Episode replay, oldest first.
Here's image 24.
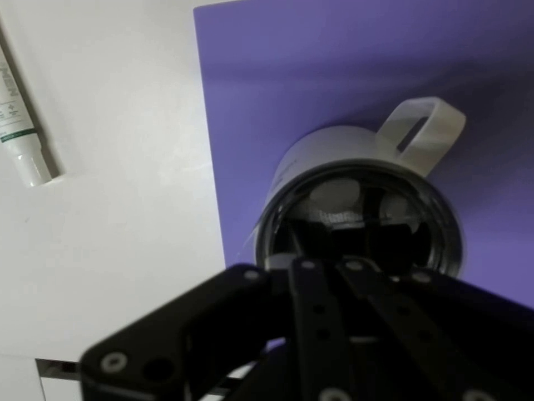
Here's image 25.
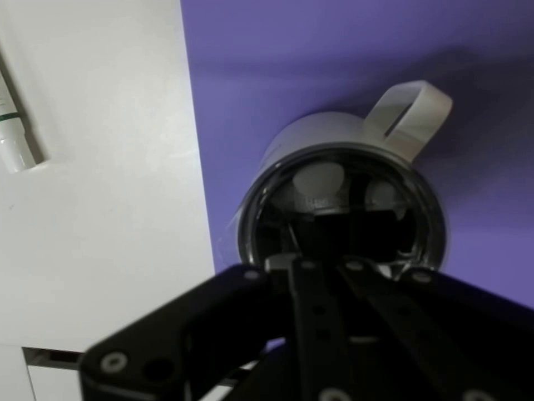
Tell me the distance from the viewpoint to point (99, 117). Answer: ~26.7 centimetres.
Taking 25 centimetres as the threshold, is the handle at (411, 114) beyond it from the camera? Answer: No.
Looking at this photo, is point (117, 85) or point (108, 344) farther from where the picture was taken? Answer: Point (117, 85).
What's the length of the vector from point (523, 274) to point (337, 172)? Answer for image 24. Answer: ~18.2 centimetres.
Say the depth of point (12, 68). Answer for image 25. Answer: ~26.1 centimetres.
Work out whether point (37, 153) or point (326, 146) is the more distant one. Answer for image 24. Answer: Point (37, 153).
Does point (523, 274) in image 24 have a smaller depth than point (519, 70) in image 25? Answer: No.
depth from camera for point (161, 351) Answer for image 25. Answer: ~8.7 centimetres.
